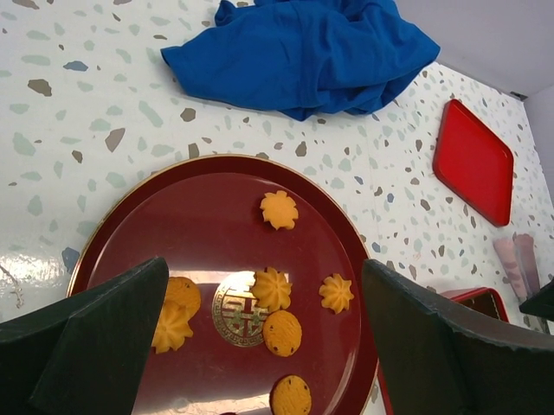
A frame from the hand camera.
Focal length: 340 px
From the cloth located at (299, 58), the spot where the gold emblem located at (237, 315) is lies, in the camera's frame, 6.2 cm left, 27.5 cm down and 7.0 cm back.
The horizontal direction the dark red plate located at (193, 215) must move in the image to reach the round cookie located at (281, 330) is right.
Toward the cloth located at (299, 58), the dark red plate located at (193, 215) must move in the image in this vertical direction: up.
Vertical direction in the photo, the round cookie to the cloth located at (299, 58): up.
